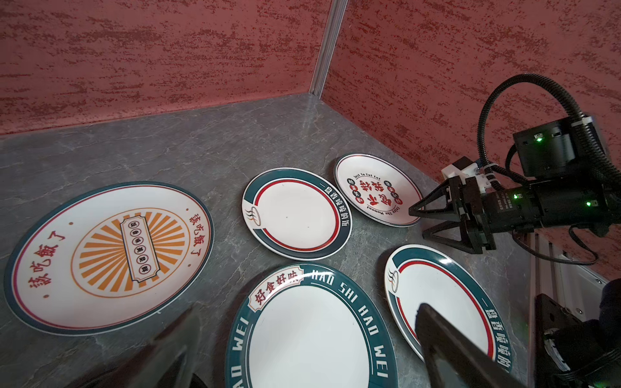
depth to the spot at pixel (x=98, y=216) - 27.1 cm
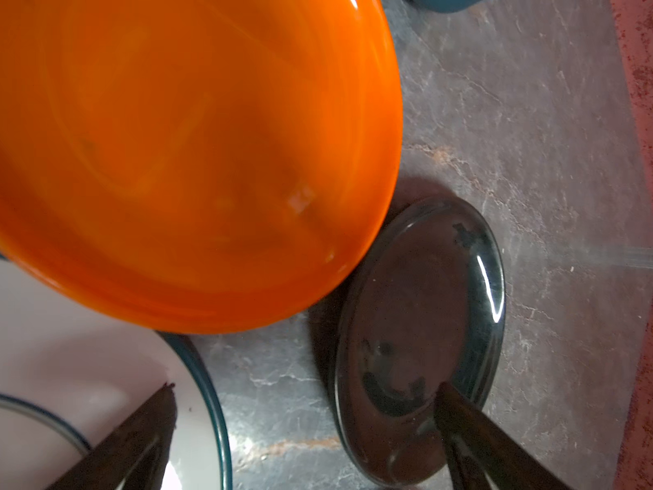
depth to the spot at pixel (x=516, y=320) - 26.3 cm
